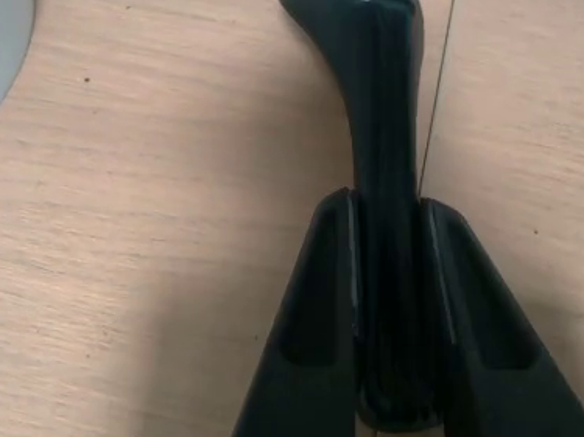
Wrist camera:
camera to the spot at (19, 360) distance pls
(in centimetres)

13.9 centimeters

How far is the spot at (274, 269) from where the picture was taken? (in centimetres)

13.9 centimeters

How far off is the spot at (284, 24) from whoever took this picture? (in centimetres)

16.7 centimeters

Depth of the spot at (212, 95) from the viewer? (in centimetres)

16.1 centimeters

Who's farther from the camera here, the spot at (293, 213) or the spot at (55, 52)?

the spot at (55, 52)

